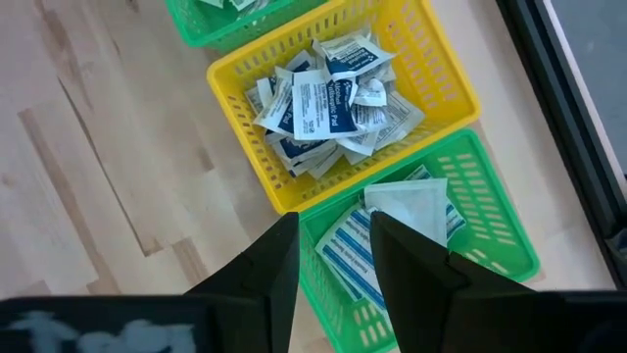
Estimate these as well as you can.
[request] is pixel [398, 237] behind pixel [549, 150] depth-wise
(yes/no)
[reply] no
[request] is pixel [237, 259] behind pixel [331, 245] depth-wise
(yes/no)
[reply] no
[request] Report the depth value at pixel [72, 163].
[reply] roughly 26.7 centimeters
